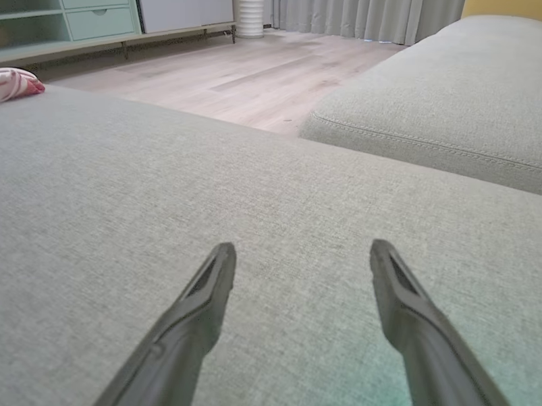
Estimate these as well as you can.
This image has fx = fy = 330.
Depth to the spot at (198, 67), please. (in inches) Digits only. 86.3
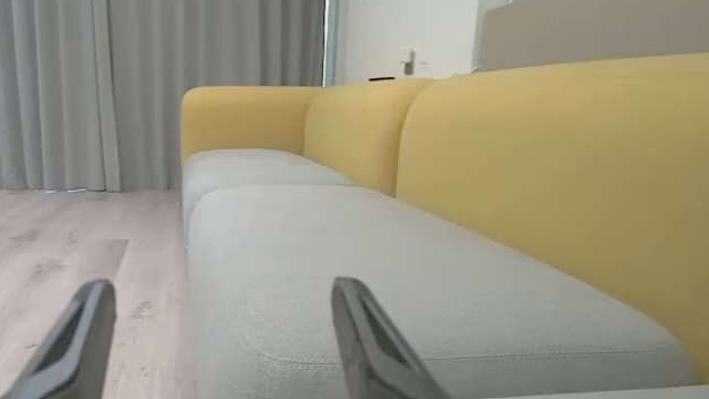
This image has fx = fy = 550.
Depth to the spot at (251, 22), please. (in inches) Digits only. 139.1
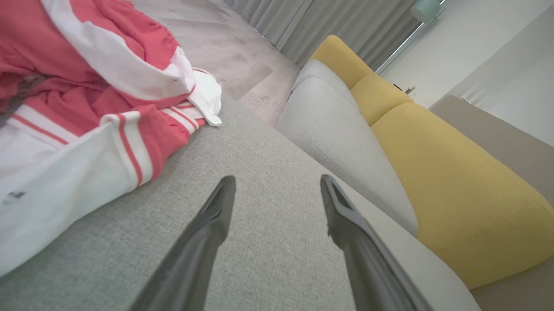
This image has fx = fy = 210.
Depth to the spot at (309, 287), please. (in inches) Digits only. 7.9
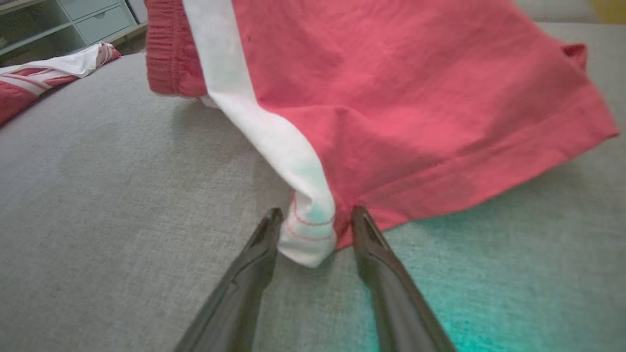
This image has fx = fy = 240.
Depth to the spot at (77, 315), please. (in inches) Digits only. 4.2
